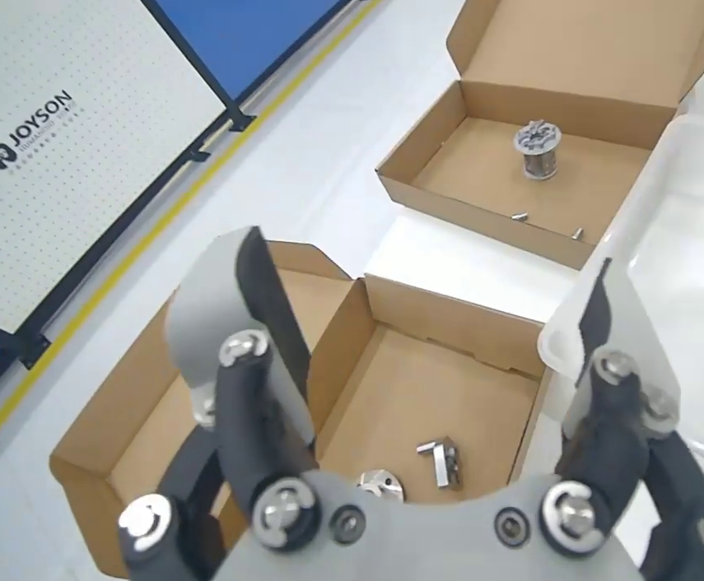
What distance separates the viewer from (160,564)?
0.246 ft

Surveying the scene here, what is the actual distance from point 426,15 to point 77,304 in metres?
2.103

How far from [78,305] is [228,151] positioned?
91.6 cm

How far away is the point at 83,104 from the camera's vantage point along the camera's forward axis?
1.575 meters

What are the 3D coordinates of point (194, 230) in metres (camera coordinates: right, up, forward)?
(-0.648, 0.252, 1.705)

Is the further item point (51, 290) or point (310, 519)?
point (51, 290)

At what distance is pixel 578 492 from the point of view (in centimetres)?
6.1

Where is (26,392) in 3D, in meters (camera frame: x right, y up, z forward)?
(-1.209, -0.380, 1.606)

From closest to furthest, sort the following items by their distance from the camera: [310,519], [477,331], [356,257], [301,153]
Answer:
[310,519], [477,331], [356,257], [301,153]

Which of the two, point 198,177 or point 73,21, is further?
point 198,177

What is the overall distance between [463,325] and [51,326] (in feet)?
6.330

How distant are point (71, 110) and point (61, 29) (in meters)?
0.298

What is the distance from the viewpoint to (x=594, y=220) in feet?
1.346

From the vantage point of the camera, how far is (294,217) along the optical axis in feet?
4.822

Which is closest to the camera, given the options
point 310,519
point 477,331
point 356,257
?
point 310,519

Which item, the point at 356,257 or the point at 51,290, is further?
the point at 51,290

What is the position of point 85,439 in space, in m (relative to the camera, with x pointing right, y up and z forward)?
(-0.286, -0.159, 0.465)

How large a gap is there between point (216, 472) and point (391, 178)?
1.498 feet

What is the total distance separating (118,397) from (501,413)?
1.371ft

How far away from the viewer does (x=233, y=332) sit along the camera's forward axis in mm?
99

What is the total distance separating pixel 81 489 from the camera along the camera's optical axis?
16.71 inches

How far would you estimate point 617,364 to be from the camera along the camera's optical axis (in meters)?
0.083

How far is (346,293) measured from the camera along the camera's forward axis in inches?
16.81
